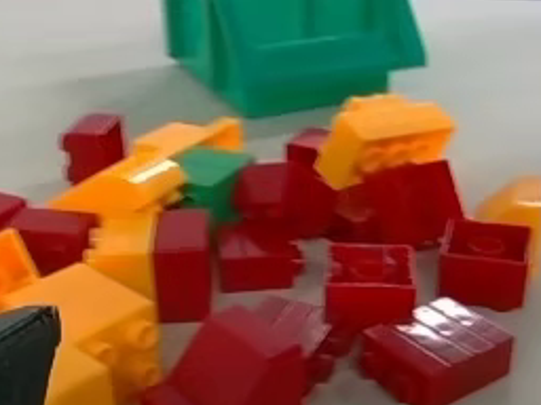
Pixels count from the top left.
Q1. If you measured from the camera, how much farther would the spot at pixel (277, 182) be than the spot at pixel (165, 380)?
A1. 9.5 centimeters.

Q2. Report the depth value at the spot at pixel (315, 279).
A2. 31.6 centimeters.

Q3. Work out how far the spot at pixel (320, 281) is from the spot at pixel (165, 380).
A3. 9.4 centimeters.

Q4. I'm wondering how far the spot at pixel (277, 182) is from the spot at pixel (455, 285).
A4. 8.2 centimeters.

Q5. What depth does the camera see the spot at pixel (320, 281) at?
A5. 31.4 centimeters.

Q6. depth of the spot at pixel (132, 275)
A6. 28.1 centimeters.

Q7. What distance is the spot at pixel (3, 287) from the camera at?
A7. 25.7 centimeters.

